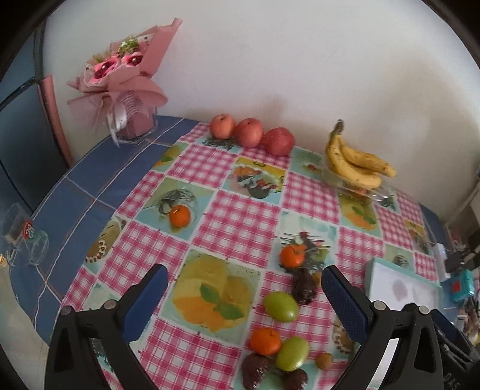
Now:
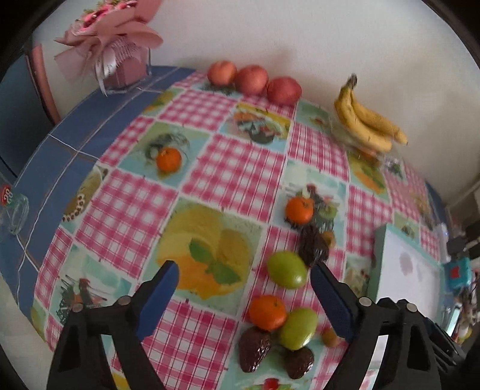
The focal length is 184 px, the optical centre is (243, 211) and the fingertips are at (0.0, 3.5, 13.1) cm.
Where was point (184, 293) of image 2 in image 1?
[196, 327]
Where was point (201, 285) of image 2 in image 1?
[210, 320]
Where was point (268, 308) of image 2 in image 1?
[265, 337]
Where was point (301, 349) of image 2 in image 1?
[295, 371]
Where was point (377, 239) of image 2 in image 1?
[367, 273]
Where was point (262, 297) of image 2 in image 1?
[260, 329]
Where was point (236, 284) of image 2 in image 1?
[239, 320]
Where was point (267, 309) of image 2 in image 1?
[264, 338]
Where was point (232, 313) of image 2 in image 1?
[236, 343]
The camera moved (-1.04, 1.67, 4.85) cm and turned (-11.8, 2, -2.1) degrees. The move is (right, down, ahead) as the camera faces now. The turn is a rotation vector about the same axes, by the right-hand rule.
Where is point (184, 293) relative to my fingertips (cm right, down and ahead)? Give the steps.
Match in image 1: (196, 327)
Lens distortion: too large to triangulate
Estimated depth ~ 18.2 cm
Right of the camera ~ -6.5 cm
Down from the camera ~ 9.1 cm
Offset = (right, down, depth) - fingertips = (-6.5, 9.1, 18.2) - (0.0, 3.5, 13.1) = (-6.5, 5.6, 5.1) cm
Between the fingers? no
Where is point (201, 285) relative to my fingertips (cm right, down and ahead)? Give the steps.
Match in image 1: (210, 320)
Lens distortion: too large to triangulate
Estimated depth ~ 19.0 cm
Right of the camera ~ -4.6 cm
Down from the camera ~ 8.3 cm
Offset = (right, down, depth) - fingertips = (-4.6, 8.3, 19.0) - (0.0, 3.5, 13.1) = (-4.6, 4.8, 5.9) cm
Between the fingers? no
